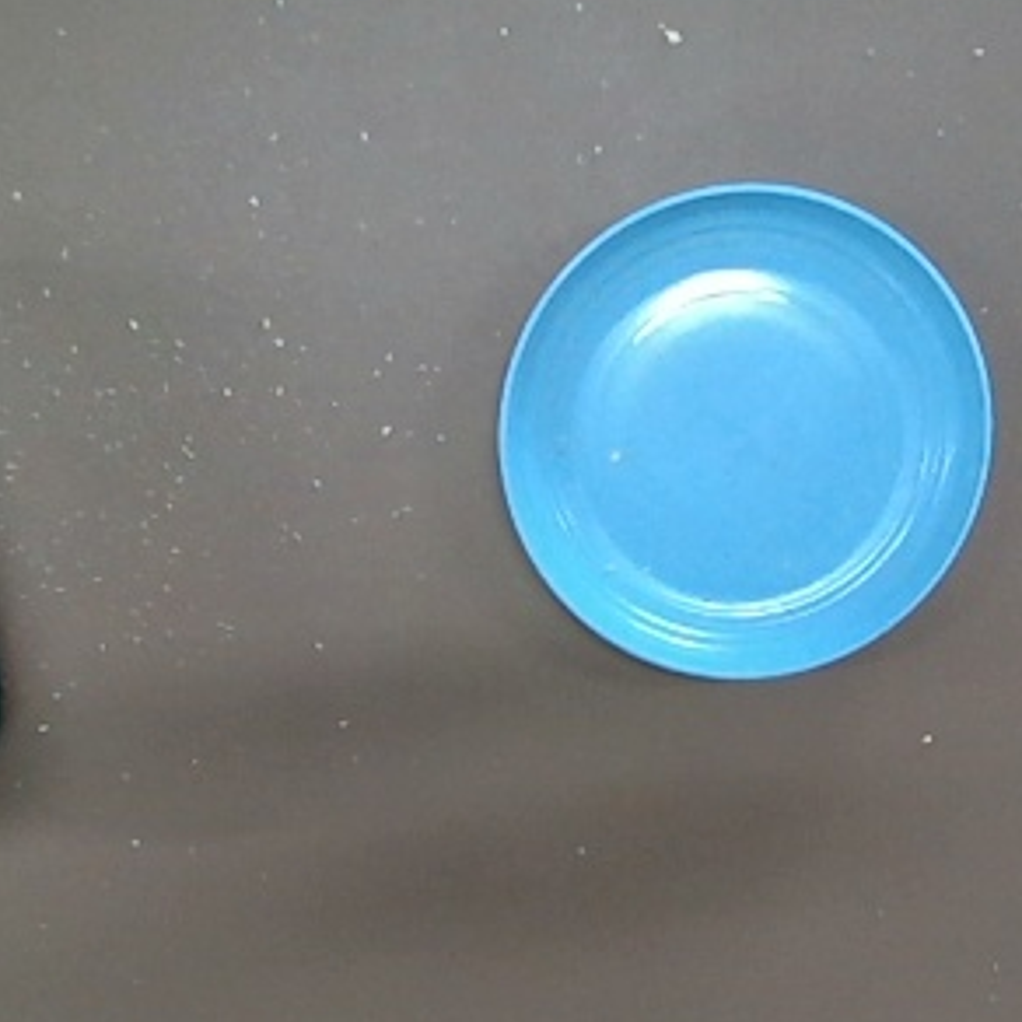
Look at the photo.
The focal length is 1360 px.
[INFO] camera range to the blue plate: 55.7 cm.
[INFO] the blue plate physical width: 19.6 cm.
